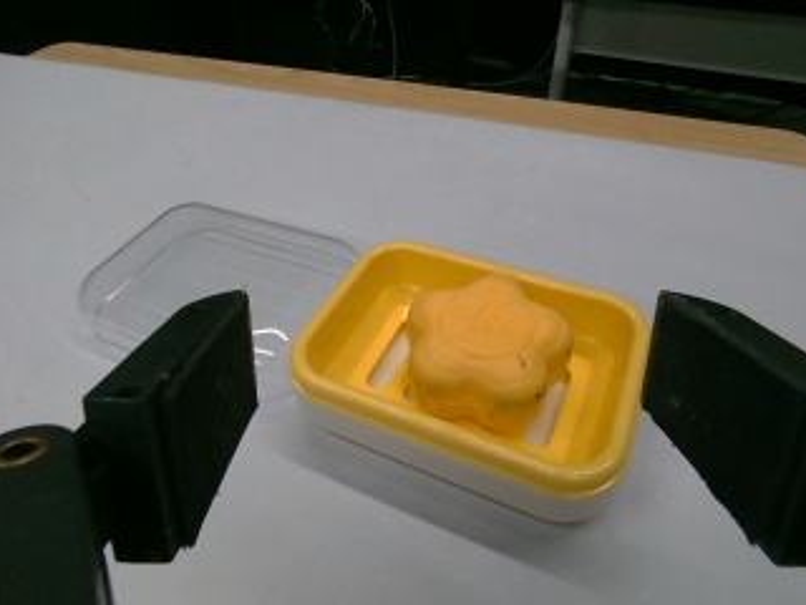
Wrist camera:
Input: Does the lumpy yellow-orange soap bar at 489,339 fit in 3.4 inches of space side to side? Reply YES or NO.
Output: YES
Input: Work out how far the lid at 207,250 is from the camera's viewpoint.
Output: 32.0 centimeters
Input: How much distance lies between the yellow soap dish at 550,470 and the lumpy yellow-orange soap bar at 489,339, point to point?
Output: 5.0 centimeters
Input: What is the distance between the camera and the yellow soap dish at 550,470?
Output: 17.5 centimeters
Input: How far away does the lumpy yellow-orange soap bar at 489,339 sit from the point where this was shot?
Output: 20.0 centimeters
